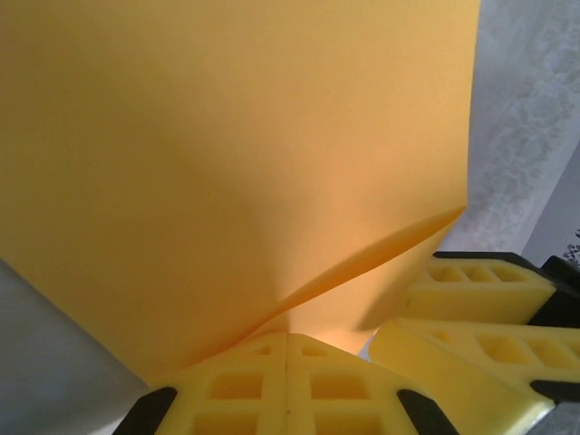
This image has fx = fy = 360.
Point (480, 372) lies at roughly 7.3 centimeters from the camera.
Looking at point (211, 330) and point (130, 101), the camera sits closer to point (130, 101).
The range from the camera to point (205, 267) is 6.9 centimeters.
